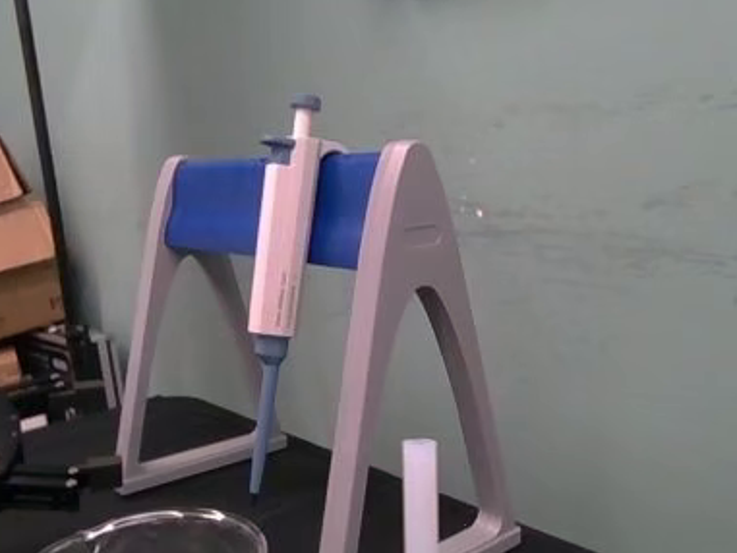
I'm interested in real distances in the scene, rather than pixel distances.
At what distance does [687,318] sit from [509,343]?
217 mm

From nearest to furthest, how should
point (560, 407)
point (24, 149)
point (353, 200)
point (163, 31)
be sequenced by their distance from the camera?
point (353, 200) → point (560, 407) → point (163, 31) → point (24, 149)

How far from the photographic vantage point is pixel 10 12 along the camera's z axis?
189.2cm

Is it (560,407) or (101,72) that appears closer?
(560,407)

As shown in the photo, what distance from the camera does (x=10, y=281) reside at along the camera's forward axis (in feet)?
5.744

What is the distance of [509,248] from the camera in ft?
2.766

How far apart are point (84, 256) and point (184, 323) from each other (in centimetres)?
42.8

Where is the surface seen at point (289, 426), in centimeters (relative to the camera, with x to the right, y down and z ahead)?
(-12.9, 24.4, 122.2)

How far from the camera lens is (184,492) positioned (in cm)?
62.3

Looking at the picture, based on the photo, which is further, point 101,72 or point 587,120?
point 101,72

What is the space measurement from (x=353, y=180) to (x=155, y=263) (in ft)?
0.778

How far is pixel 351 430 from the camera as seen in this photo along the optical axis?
0.415 m

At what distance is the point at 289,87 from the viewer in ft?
3.616

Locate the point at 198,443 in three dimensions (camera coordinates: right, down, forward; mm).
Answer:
(-168, 165, 740)

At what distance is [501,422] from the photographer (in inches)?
34.79

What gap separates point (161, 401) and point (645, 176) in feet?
1.891

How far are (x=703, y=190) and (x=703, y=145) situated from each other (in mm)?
38

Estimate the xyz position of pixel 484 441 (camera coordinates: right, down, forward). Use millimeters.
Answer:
(75, 108, 486)

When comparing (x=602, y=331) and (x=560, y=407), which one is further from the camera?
(x=560, y=407)

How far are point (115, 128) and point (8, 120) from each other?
2.170 feet

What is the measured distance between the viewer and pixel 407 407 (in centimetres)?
99.5

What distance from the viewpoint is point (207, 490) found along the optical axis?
0.625 meters

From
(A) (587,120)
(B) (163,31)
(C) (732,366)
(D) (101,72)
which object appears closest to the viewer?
(C) (732,366)
